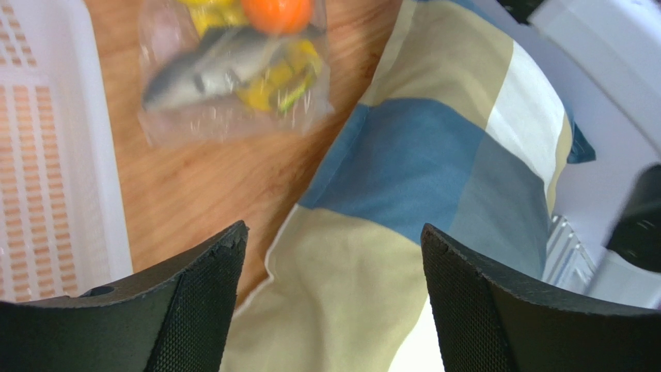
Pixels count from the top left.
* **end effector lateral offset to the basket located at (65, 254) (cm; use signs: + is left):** +24.6
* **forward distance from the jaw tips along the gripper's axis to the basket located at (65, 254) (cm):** 6.5
